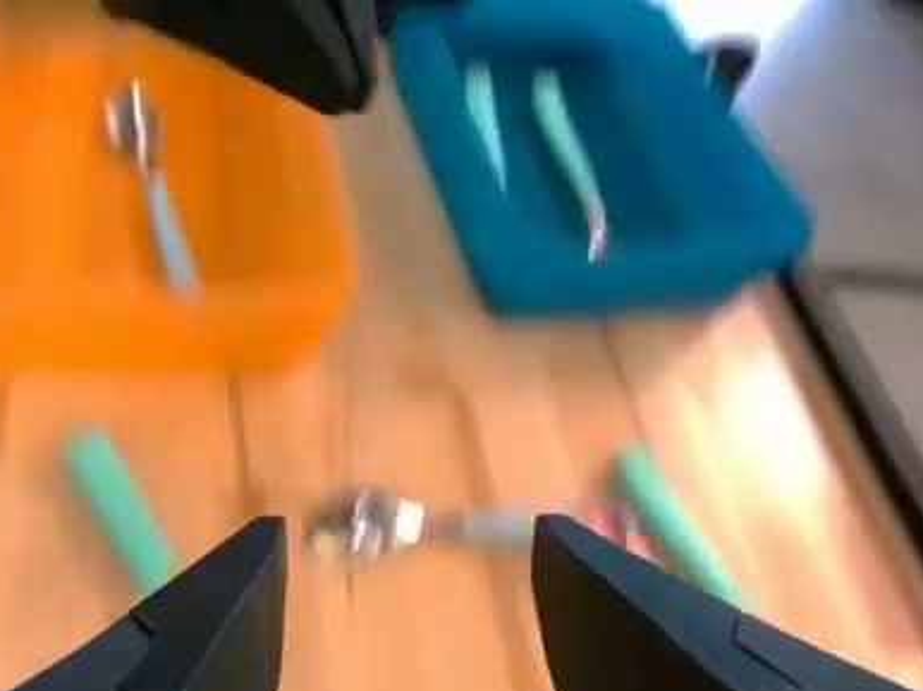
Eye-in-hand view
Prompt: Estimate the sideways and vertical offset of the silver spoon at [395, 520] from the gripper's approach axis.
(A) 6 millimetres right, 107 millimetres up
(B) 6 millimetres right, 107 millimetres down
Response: (B)

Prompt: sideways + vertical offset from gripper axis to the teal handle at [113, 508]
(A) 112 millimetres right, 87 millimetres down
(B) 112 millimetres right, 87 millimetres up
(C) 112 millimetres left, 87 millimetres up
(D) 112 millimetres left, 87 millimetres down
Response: (D)

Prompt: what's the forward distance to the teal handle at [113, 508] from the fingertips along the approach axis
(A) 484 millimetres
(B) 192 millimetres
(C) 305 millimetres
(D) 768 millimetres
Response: (B)

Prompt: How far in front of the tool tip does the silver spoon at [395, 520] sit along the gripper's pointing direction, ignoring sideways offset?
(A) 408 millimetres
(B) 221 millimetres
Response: (B)

